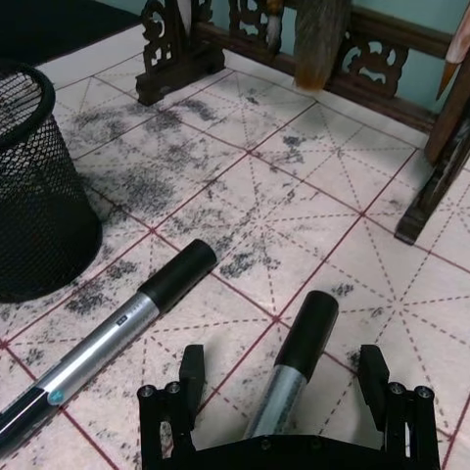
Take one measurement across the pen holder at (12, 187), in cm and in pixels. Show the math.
Physical size ≈ 12.4 cm
Opposite edges: (27, 66), (27, 301)
Size in pixels = 301 - 66 = 235 px
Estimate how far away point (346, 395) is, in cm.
18.6
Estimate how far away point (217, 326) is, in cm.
20.7
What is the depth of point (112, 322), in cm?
19.0
